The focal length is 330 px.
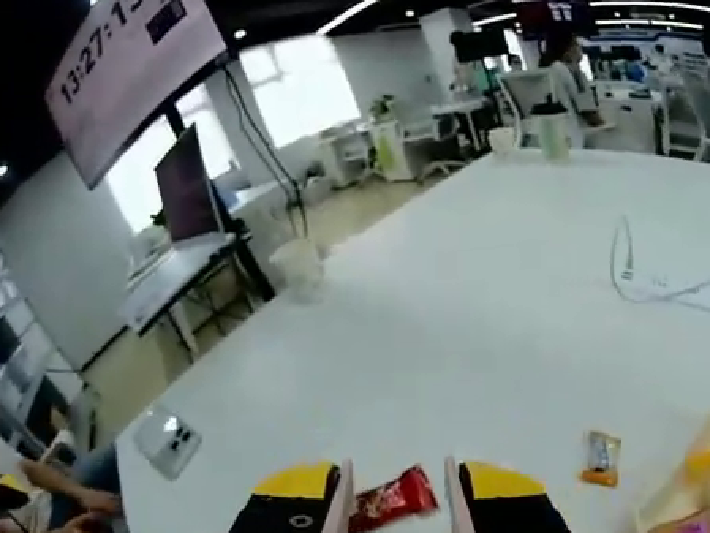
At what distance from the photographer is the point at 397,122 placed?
3.463 meters

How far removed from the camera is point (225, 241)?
0.610 meters

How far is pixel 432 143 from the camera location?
3.647m

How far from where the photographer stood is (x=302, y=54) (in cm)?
455.2

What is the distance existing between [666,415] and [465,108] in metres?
3.664

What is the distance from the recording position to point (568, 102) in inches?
49.80

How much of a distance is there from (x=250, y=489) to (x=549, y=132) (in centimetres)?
82.5

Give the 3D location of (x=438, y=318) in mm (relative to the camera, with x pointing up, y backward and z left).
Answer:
(-57, -358, -92)

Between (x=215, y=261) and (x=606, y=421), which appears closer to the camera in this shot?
(x=606, y=421)

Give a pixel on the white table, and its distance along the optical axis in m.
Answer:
[489,312], 0.334 m

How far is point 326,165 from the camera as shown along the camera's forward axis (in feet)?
15.281

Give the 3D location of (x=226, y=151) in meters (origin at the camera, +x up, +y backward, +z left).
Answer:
(1.630, -4.245, 1.800)

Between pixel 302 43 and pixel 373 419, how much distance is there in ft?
18.743

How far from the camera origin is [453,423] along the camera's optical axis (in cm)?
23.8

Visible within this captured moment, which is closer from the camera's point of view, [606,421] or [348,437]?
[606,421]

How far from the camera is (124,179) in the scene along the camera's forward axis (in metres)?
3.395

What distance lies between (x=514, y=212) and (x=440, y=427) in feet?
1.345

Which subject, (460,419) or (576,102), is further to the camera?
(576,102)
